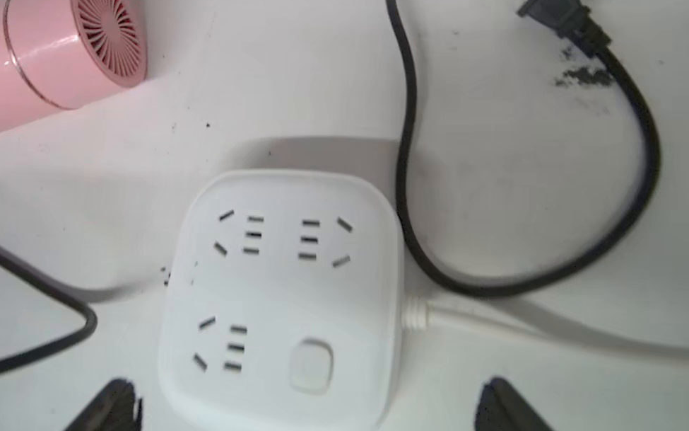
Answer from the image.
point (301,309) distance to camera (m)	0.19
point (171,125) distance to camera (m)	0.26
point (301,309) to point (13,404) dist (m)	0.17
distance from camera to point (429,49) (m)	0.24
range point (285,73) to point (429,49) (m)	0.08
